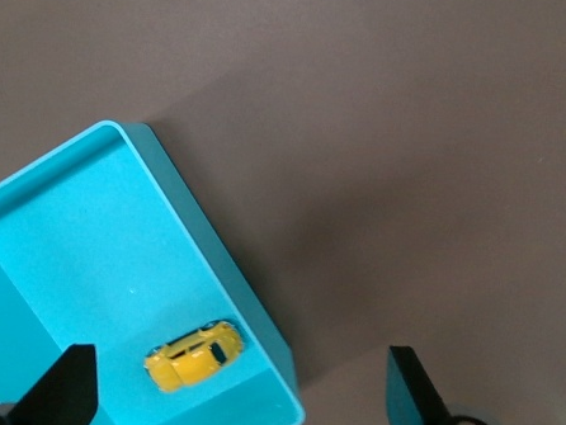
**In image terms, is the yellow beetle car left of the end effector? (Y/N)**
Y

